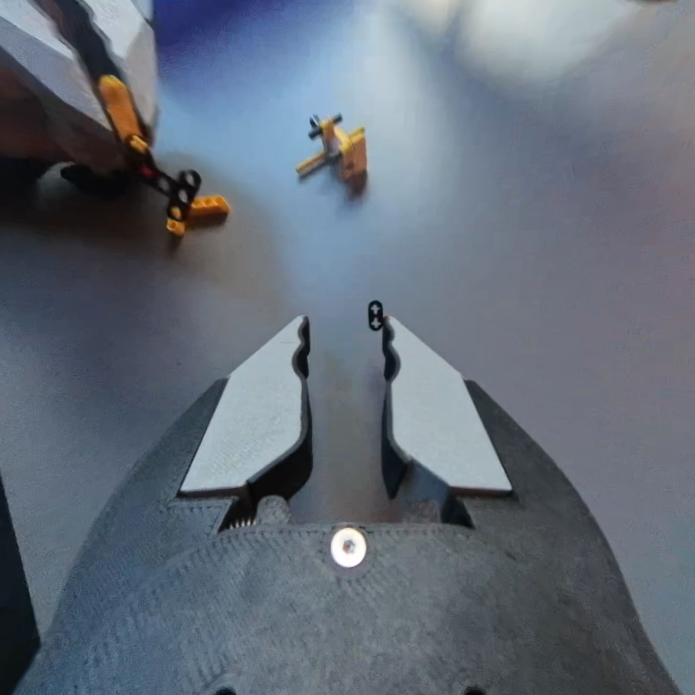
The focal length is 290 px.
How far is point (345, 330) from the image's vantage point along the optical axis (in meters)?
0.174

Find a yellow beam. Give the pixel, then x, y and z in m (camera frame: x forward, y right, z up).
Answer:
(119,107), at (0.106, -0.083, 0.087)

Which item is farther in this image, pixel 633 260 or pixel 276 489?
pixel 633 260

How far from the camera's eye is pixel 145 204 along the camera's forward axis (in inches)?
8.52

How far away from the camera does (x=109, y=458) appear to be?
0.172 meters

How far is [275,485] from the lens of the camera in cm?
6.7

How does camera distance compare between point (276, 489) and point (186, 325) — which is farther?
point (186, 325)

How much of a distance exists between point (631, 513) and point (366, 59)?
12.96 inches

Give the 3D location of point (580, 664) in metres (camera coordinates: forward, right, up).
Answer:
(0.038, 0.031, -0.042)

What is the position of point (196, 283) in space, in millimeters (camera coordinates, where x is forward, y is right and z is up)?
(195, -101, 43)

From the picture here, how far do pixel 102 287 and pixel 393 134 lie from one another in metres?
0.229

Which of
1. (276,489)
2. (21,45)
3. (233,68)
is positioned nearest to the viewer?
(276,489)

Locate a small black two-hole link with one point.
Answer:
(375, 315)

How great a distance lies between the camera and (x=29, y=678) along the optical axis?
0.131 ft

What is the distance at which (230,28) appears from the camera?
9.84 inches

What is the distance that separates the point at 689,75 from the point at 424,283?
214mm

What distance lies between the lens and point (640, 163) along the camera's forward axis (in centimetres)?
17.4

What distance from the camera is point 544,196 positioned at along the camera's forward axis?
17.7 cm

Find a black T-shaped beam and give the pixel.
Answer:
(180, 195)

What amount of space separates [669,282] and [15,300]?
1.361 ft
